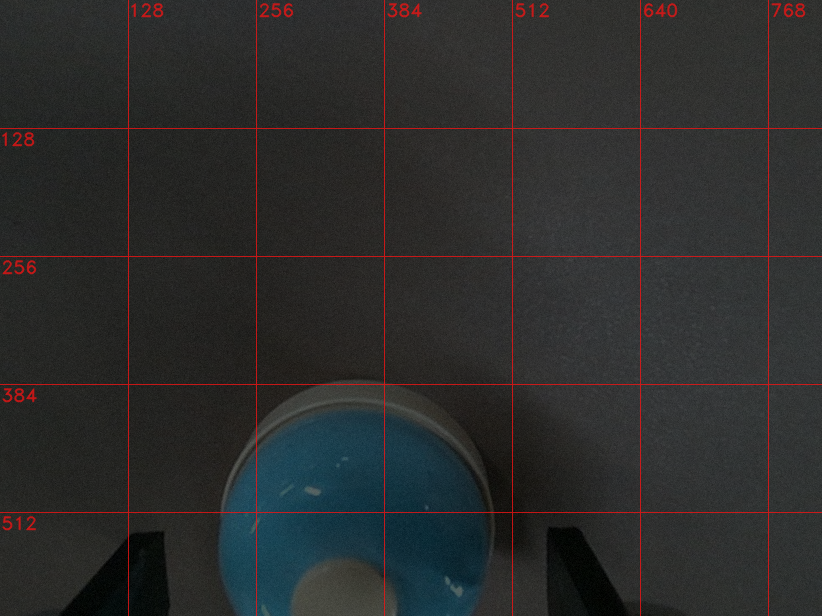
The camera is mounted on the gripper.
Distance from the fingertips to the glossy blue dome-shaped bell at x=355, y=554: 0.045 meters.
